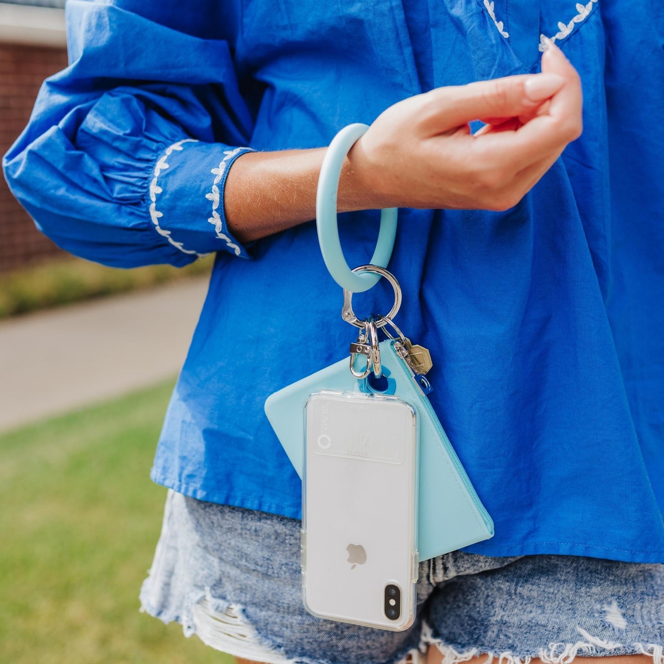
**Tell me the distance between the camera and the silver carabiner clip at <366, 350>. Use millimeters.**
734

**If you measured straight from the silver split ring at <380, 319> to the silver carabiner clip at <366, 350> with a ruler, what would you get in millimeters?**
23

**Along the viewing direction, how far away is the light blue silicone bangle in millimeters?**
685

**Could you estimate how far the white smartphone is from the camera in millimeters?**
754

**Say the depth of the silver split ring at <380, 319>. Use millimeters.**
744

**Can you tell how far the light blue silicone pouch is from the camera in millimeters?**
735

